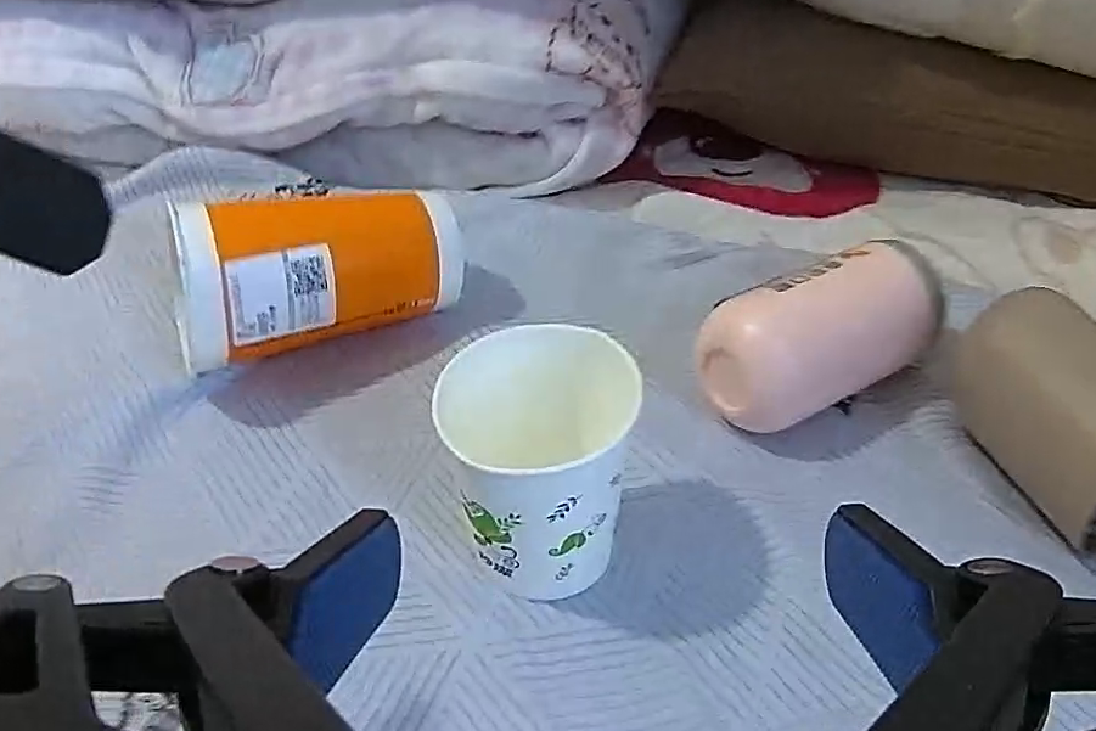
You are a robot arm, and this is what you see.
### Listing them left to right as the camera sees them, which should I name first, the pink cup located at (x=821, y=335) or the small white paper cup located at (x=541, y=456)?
the small white paper cup

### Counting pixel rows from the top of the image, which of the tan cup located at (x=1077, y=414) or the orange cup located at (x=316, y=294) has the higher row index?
the tan cup

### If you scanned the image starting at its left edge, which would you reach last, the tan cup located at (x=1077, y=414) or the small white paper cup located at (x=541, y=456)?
the tan cup

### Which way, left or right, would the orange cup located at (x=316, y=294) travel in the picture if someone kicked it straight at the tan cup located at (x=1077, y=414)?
right

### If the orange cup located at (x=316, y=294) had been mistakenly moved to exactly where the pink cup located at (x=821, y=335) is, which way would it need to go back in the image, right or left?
left

